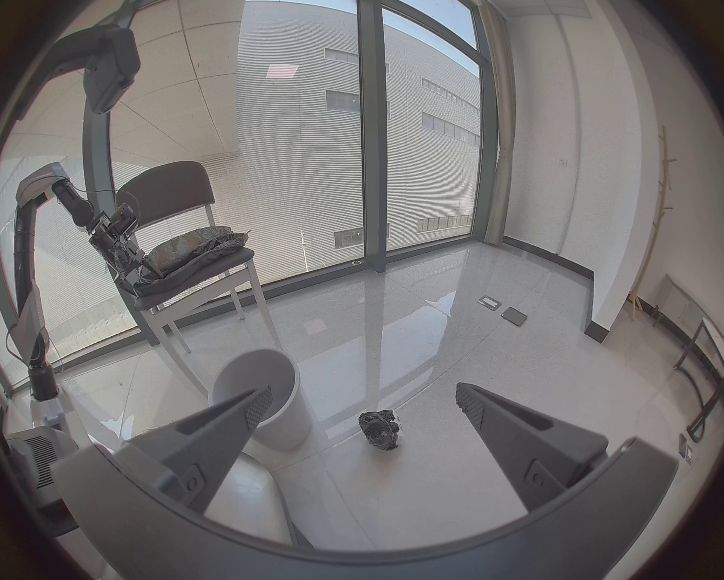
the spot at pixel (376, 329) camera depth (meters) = 0.879
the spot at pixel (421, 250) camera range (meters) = 1.642
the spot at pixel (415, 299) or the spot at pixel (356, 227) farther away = spot at pixel (356, 227)
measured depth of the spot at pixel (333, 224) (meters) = 1.219
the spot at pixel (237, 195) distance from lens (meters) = 0.857
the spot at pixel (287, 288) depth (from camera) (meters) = 1.144
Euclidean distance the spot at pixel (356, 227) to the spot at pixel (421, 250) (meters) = 0.656
